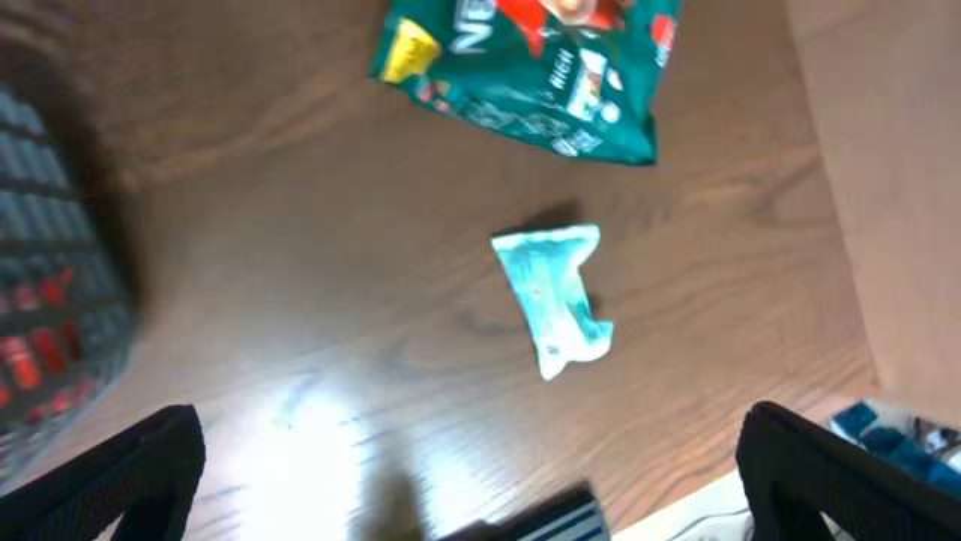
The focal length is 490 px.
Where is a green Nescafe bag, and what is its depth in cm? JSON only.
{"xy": [538, 68], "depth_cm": 34.0}
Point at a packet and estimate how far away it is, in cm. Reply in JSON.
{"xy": [542, 256], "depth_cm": 39.8}
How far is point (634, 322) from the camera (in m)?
0.459
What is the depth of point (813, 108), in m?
0.482
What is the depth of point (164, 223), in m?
0.368
